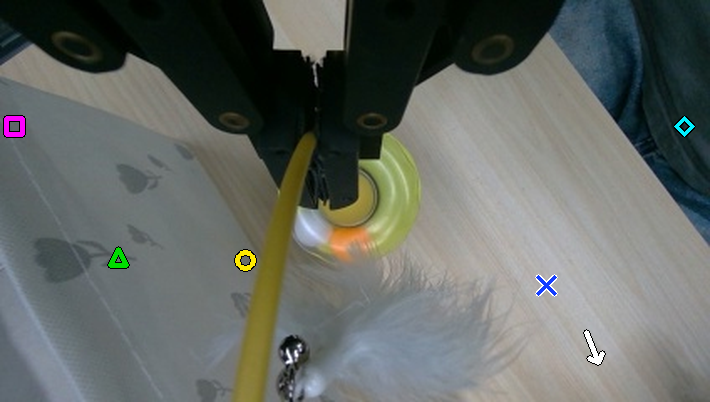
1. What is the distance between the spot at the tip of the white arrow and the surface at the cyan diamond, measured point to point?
21.1 centimetres
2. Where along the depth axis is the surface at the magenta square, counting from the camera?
15.2 centimetres
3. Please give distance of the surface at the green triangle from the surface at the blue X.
30.3 centimetres
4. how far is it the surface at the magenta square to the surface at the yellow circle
16.1 centimetres
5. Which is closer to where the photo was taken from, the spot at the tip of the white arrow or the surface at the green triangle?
The surface at the green triangle
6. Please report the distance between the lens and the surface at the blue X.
30.1 centimetres
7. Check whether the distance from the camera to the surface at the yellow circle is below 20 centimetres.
No
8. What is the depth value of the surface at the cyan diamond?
30.6 centimetres
